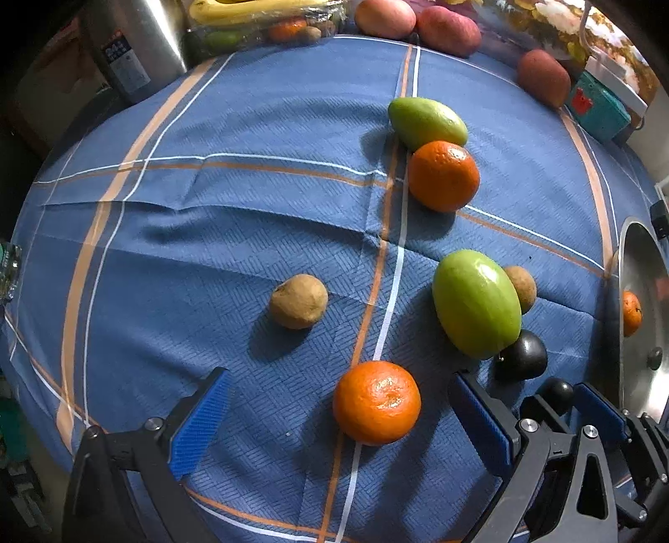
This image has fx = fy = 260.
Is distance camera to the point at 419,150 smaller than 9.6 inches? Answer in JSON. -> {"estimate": true}
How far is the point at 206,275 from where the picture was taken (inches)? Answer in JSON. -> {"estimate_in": 5}
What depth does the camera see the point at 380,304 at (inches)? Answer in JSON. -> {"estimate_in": 5}
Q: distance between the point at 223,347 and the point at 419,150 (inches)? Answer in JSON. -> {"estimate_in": 6}
